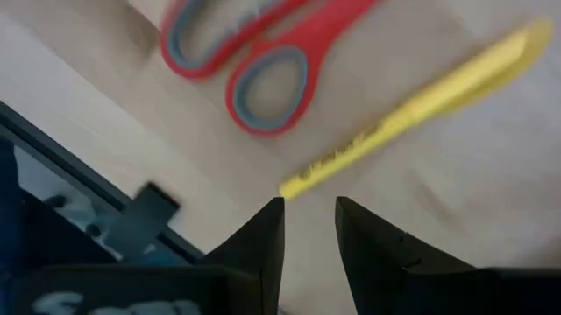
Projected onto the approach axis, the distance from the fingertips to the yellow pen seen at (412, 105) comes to 1.7 in.
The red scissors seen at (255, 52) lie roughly 2.9 in from the fingertips.
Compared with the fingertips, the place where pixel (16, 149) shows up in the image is higher.
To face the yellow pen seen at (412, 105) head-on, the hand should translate 2.1 in right and 1.3 in up.
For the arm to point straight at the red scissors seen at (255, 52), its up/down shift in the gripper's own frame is 2.2 in up.
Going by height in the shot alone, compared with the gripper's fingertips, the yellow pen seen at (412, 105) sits higher.
